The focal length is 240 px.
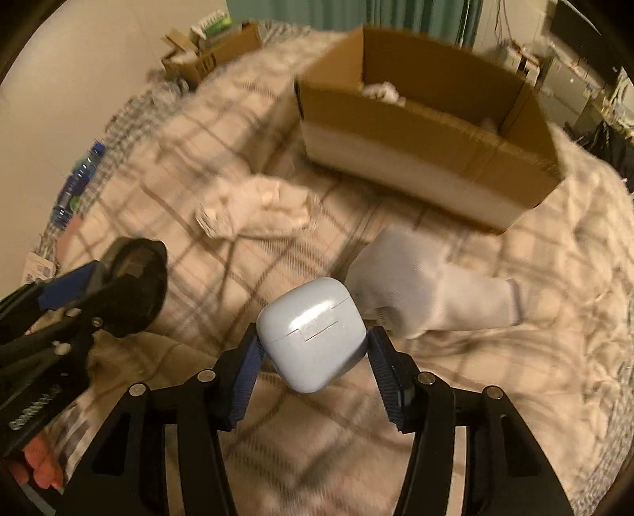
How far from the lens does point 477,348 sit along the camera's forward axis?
0.140 m

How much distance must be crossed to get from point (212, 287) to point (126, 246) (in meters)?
0.091

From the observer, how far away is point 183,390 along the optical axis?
0.062m

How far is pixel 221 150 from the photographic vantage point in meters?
0.220

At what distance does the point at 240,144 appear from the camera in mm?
224

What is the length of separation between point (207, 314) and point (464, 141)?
227 millimetres

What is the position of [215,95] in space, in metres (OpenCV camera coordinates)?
(-0.137, -0.224, 0.250)

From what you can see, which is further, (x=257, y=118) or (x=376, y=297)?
(x=257, y=118)

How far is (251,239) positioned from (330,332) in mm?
118

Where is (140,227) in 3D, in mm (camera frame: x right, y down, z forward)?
(-165, -33, 182)

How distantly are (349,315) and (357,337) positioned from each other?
11 millimetres

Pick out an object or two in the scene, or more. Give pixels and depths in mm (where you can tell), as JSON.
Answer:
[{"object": "cream sock", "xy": [254, 210], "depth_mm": 185}, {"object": "open cardboard box", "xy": [428, 130]}, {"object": "white sock", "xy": [428, 281]}, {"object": "pale blue earbud case", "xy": [312, 332], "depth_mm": 100}]

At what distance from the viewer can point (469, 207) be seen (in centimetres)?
18.7

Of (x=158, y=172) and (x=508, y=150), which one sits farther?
(x=158, y=172)

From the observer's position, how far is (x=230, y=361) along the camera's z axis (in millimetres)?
80

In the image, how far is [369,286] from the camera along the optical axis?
0.144 meters

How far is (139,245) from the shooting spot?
171 millimetres

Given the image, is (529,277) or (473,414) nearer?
(473,414)
